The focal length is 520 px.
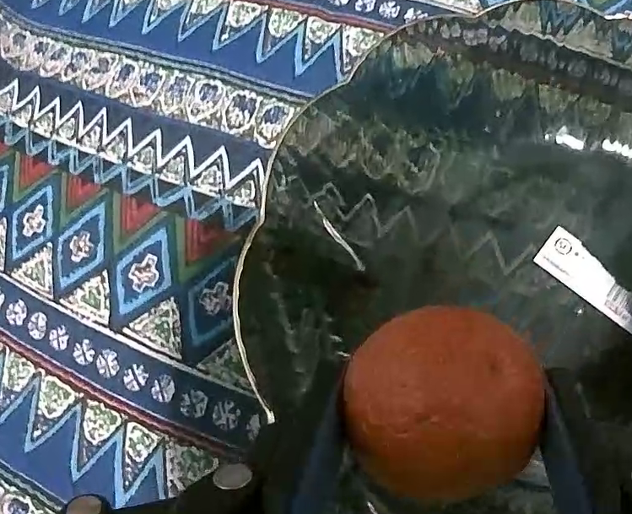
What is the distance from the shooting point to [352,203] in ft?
0.716

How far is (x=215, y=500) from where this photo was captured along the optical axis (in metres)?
0.073

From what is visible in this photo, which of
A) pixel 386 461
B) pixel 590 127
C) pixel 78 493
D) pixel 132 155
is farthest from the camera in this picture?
pixel 132 155

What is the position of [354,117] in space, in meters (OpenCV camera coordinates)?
(0.016, -0.062, 0.227)

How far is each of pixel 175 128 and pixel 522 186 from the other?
0.533 feet

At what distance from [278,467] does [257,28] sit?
227mm

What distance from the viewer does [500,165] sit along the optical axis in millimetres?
215

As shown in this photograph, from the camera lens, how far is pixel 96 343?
204mm

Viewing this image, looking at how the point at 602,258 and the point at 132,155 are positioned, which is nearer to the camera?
the point at 602,258

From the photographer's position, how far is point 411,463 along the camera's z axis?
0.094m

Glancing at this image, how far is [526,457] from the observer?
3.74 inches

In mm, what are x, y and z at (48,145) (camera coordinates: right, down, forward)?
(-142, -54, 239)

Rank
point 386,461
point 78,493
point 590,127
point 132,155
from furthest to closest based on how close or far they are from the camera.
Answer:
point 132,155 > point 590,127 > point 78,493 > point 386,461

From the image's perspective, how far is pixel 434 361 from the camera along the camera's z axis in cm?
9.8

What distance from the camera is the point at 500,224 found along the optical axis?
0.679 feet

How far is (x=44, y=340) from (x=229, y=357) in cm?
8.8

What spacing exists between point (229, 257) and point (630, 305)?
16.8 cm

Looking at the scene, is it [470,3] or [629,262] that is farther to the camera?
[470,3]

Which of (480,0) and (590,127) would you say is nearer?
(590,127)

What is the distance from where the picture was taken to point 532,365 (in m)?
0.099

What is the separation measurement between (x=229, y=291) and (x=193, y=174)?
0.058 metres

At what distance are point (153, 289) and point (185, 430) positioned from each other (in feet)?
0.194

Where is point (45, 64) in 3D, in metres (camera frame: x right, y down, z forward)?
(-0.160, -0.104, 0.254)
